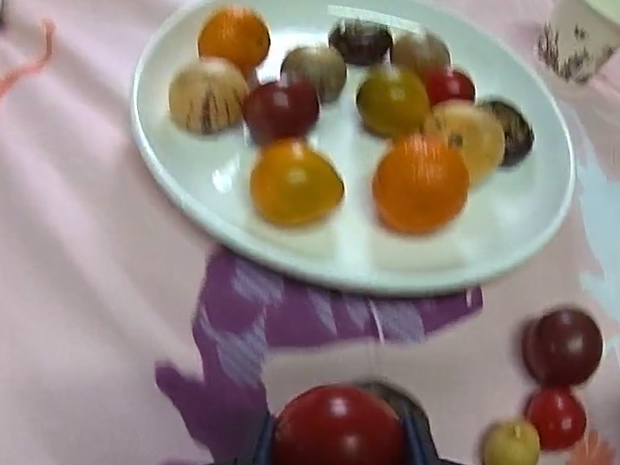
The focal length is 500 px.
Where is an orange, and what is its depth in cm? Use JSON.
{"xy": [420, 177], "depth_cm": 22.0}
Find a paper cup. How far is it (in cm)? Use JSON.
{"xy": [592, 23], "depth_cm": 29.3}
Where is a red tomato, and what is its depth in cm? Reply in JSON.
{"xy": [338, 442], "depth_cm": 10.8}
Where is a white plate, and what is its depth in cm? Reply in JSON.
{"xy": [515, 210], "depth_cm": 26.8}
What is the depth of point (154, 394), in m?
0.198
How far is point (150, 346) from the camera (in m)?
0.206
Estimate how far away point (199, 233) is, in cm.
23.2
